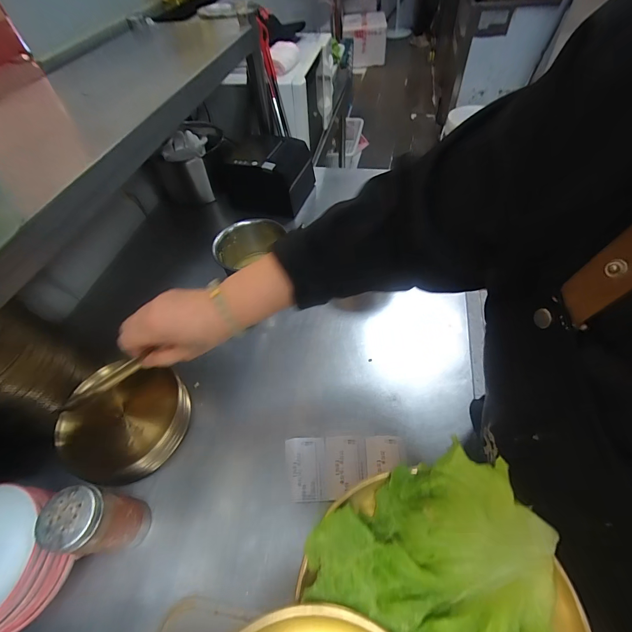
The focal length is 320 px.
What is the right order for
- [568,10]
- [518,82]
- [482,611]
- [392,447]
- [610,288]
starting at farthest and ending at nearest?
[518,82], [568,10], [392,447], [482,611], [610,288]

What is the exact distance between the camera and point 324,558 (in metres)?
0.211

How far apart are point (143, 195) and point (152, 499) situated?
675mm

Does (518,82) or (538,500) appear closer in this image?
(538,500)

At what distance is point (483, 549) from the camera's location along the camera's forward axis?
0.204 m

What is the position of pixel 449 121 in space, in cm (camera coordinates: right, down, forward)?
(77.3, -112.7, 187.4)

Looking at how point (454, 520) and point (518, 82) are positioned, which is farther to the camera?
point (518, 82)

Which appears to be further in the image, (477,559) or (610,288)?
(477,559)

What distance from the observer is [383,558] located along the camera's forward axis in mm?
207

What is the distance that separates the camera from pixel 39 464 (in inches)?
18.12

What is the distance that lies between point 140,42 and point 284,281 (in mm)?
829

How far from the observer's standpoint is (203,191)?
0.825 meters

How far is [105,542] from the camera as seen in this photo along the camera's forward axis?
34.9 centimetres

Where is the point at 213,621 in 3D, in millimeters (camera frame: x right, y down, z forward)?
(-112, 333, 352)

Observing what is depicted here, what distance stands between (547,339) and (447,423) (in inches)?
11.66

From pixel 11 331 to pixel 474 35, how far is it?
88.15 inches

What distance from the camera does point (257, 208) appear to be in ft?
2.644

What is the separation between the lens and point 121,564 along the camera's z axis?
39.0 centimetres

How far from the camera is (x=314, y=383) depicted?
517 mm

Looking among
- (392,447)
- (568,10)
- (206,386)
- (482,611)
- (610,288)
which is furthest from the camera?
(568,10)

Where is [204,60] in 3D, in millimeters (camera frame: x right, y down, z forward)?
(-279, -639, 807)

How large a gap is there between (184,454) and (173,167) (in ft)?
2.091

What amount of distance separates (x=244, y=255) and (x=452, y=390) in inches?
18.04
